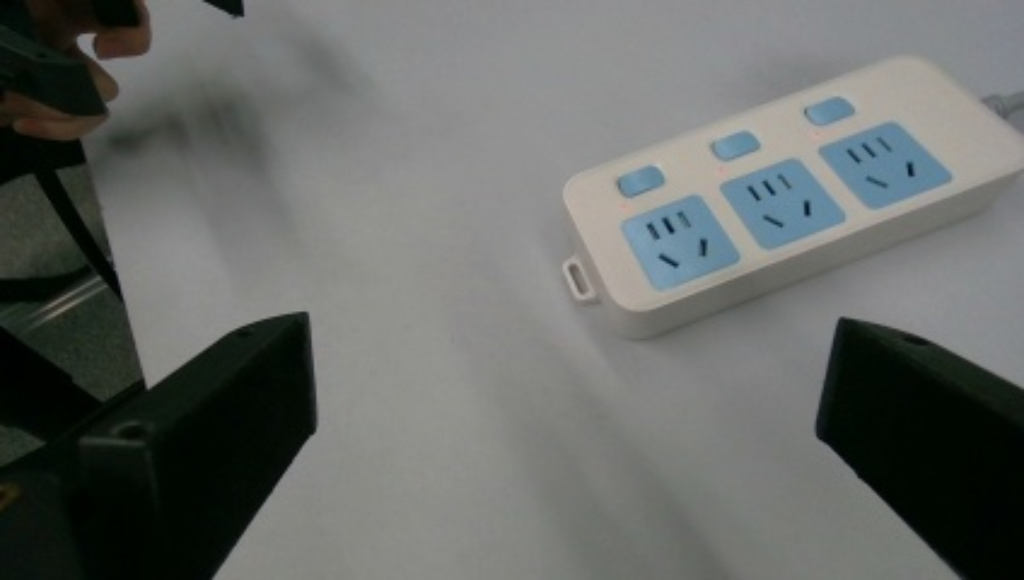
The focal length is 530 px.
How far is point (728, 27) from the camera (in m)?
0.29
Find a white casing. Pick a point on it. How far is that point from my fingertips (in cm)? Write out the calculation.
Where the fingertips would meet: at (552, 320), depth: about 11.2 cm
White casing: at (902, 90), depth: about 21.3 cm
Forward = object depth - fingertip depth = 21.3 - 11.2 = 10.1 cm
Right of the fingertips: about 15.1 cm
Down from the fingertips: about -8.8 cm
Straight-line distance = sqrt(forward^2 + right^2 + down^2) = sqrt(10.1^2 + 15.1^2 + (-8.8)^2) = 20.2 cm
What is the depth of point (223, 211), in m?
0.29
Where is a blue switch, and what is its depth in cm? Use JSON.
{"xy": [834, 109], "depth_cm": 21.4}
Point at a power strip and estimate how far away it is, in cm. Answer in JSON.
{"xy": [737, 209], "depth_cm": 19.9}
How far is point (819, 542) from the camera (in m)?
0.17
